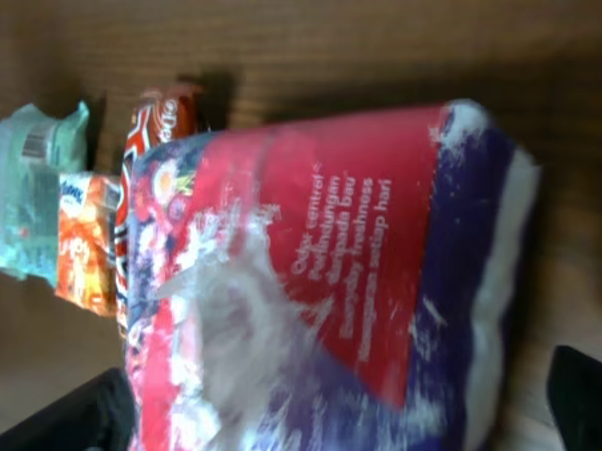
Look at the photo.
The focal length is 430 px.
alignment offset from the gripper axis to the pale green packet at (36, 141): 17.5 cm to the left / 1.7 cm up
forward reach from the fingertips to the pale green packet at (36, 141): 18.3 cm
